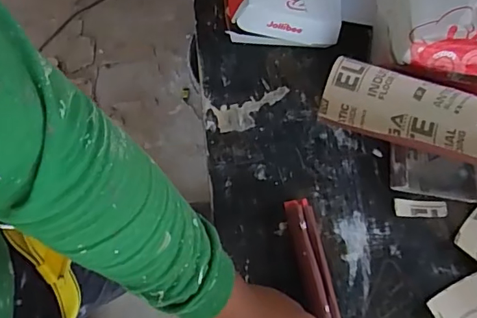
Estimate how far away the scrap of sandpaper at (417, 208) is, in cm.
57.2
